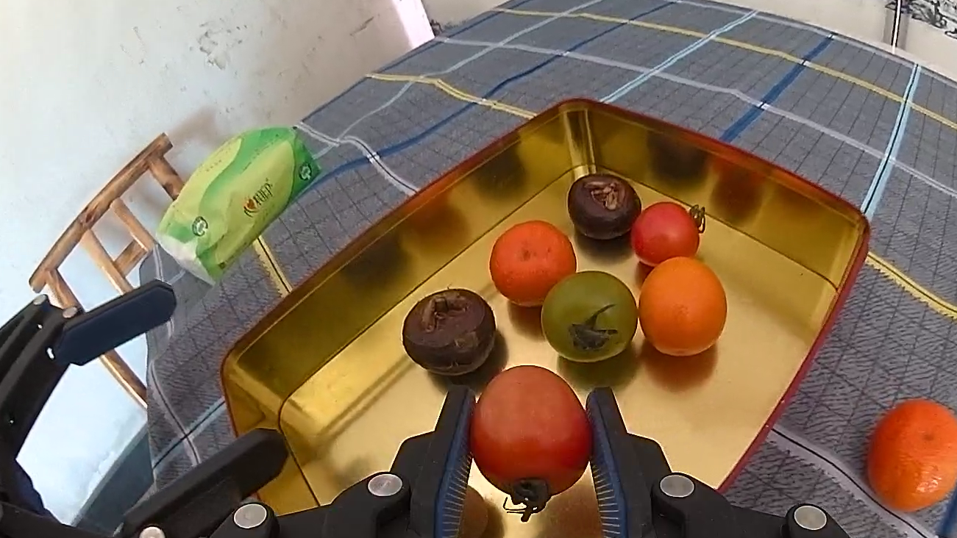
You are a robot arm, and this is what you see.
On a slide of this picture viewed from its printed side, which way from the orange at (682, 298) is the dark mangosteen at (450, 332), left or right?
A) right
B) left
B) left
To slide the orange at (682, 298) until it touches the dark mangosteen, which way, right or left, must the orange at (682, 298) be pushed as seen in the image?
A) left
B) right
A) left
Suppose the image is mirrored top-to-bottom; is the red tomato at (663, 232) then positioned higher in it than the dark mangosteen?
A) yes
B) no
B) no
